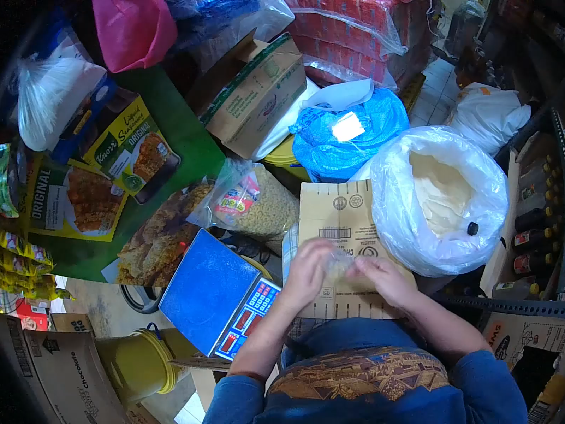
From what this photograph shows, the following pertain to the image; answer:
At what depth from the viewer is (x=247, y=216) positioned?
636 millimetres

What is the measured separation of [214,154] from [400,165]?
0.45m

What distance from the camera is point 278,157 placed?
0.74 m

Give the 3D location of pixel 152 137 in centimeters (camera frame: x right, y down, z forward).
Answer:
(-25.7, -14.4, 35.1)

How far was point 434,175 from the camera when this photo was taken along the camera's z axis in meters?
0.49

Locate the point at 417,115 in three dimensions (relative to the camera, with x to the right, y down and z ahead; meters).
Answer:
(0.796, -0.604, 1.042)

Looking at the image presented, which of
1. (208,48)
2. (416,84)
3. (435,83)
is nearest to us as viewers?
(208,48)

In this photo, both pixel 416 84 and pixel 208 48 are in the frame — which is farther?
pixel 416 84

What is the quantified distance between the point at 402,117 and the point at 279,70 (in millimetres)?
375

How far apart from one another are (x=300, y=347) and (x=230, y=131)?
0.53 meters

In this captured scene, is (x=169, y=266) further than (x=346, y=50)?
Yes

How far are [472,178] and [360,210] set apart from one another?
0.30 meters

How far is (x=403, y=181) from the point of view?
0.39m

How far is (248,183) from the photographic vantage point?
0.64m

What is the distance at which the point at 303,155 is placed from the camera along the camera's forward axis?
55.8cm

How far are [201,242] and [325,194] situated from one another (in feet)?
1.22

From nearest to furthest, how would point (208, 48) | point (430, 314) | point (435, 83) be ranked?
point (430, 314)
point (208, 48)
point (435, 83)

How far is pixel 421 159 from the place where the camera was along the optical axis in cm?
49.4

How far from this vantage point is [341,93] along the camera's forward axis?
528 mm

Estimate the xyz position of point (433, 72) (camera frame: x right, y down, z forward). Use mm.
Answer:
(1156, -1154, 1161)

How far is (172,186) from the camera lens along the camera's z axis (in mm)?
470

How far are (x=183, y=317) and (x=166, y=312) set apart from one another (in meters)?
0.07

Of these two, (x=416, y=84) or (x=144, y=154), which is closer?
(x=144, y=154)
